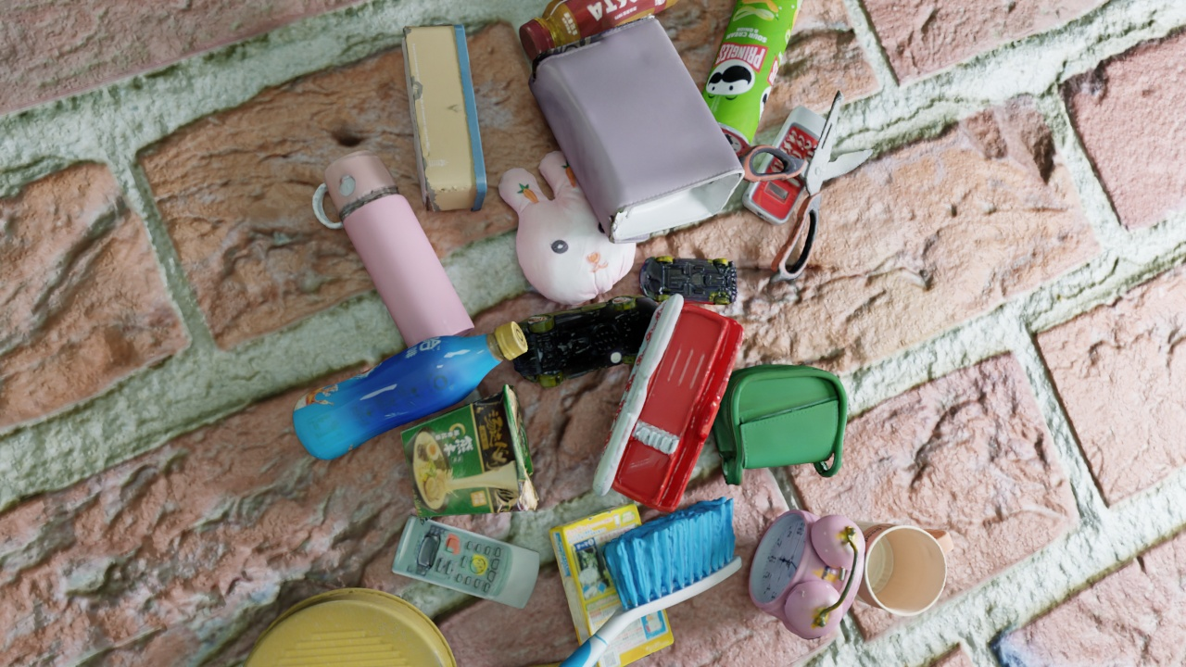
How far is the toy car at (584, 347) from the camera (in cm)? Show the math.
Edge pixels: (513, 360), (646, 329)
Physical size: about 13.6 cm
Size in the image = sqrt((646 - 513)^2 + (360 - 329)^2) = 137 px
Focal length: about 850 px
Depth = focal length * physical size / size in the image = 850 * 13.6 / 137 = 84.4 cm
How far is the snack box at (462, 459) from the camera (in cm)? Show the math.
Edge pixels: (504, 385), (529, 510)
Physical size: about 11.8 cm
Size in the image = sqrt((529 - 504)^2 + (510 - 385)^2) = 127 px
Depth = focal length * physical size / size in the image = 850 * 11.8 / 127 = 79.0 cm
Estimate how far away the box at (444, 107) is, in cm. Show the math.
Edge pixels: (431, 26), (457, 210)
Physical size: about 18.1 cm
Size in the image = sqrt((457 - 431)^2 + (210 - 26)^2) = 186 px
Depth = focal length * physical size / size in the image = 850 * 18.1 / 186 = 82.7 cm
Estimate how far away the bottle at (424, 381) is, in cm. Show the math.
Edge pixels: (297, 437), (524, 334)
Physical size: about 22.3 cm
Size in the image = sqrt((524 - 297)^2 + (437 - 334)^2) = 249 px
Depth = focal length * physical size / size in the image = 850 * 22.3 / 249 = 76.1 cm
